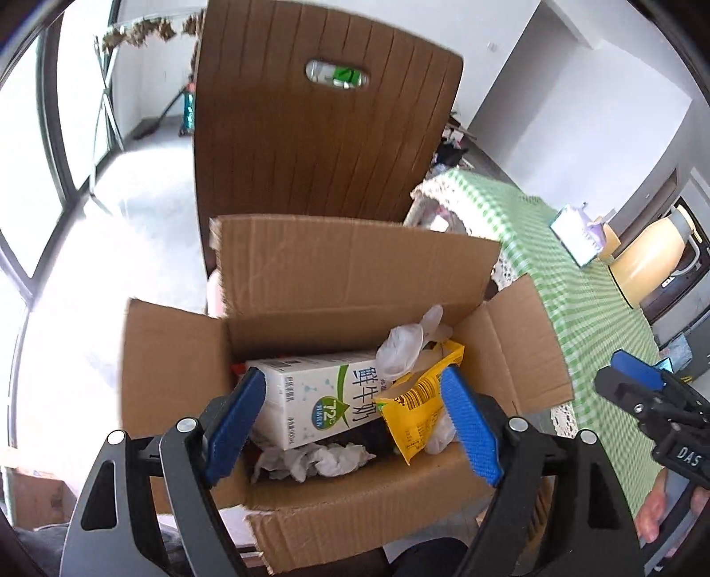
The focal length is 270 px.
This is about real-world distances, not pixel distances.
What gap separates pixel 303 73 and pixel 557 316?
1.370ft

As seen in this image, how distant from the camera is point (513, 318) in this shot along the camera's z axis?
255 millimetres

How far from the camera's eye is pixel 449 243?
0.830ft

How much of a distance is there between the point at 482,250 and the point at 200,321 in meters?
0.281

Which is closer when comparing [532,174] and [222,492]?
[222,492]

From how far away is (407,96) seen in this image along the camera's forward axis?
0.322 meters

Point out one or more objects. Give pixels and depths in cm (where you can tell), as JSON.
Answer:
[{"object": "clear glove", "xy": [402, 346]}, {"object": "box", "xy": [311, 289], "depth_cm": 22.8}, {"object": "carton", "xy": [320, 400], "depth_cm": 22.3}, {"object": "yellow bag", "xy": [417, 409], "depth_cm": 22.2}]

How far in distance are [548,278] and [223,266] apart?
1.108 feet

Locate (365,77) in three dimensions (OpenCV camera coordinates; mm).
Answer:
(20, -308, 290)

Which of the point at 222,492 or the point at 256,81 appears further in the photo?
the point at 256,81

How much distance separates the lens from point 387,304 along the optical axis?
26.3 cm

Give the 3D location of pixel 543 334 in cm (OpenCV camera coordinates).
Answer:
(18.9, 3.6, 22.0)

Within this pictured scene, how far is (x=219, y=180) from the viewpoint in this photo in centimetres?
32.7

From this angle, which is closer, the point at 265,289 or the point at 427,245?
the point at 265,289

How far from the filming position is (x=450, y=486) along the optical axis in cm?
19.8

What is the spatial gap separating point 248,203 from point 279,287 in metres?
0.227

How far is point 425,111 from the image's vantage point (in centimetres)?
34.3

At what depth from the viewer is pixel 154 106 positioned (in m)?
1.379
